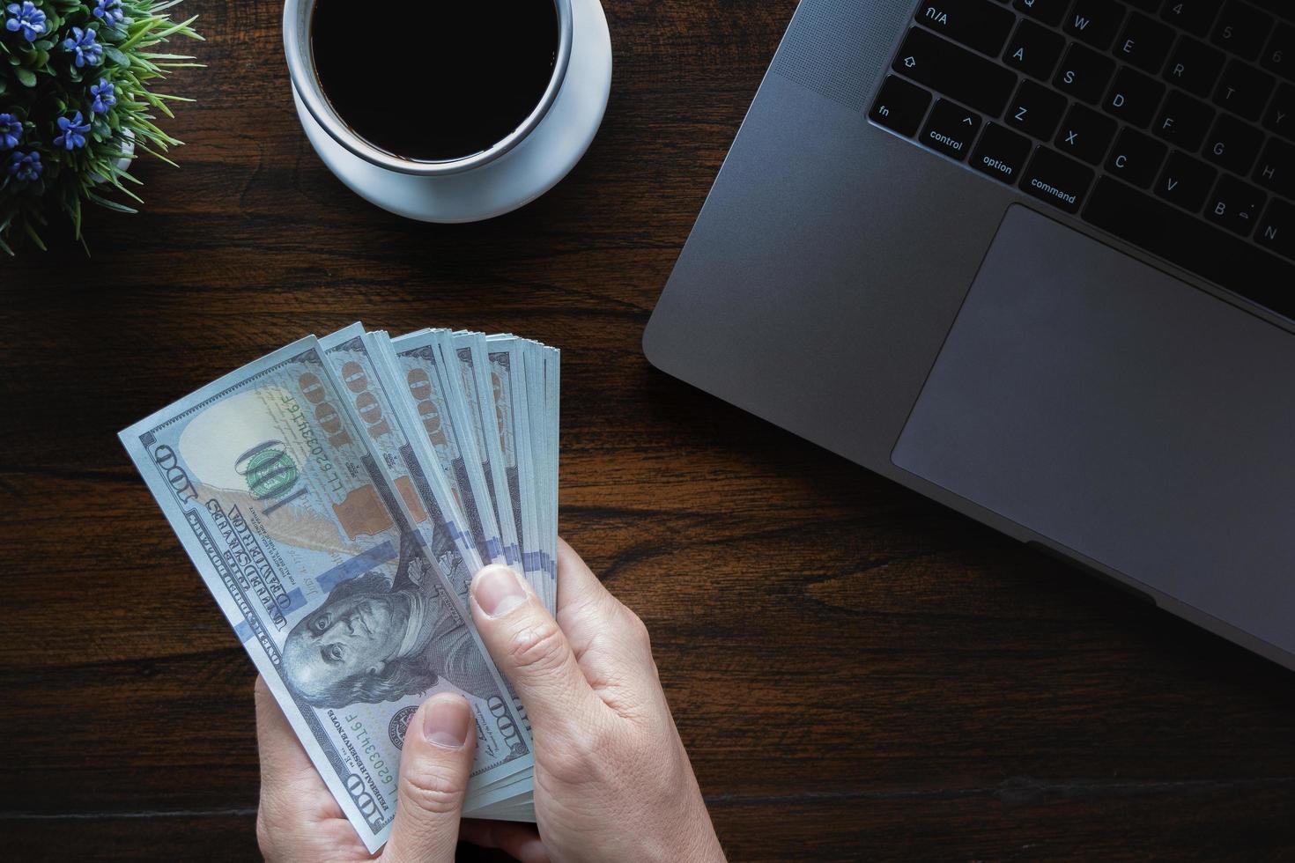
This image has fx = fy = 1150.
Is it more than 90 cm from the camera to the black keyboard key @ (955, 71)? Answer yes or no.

no

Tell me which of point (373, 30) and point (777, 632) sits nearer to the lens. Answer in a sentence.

Comparing point (373, 30) and point (777, 632), the smaller distance from the camera belongs to point (373, 30).

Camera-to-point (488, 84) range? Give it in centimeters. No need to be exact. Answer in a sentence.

Seen from the camera, point (488, 84) lies at a depth of 39 cm.

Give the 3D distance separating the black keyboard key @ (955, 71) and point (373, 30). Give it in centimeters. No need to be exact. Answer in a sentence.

Going straight from the black keyboard key @ (955, 71) to point (373, 30) covers 20 cm.

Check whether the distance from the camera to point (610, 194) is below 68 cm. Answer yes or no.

yes

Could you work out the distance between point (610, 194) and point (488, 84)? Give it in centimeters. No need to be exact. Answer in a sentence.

A straight line from point (610, 194) to point (488, 84) would be 7 cm long.

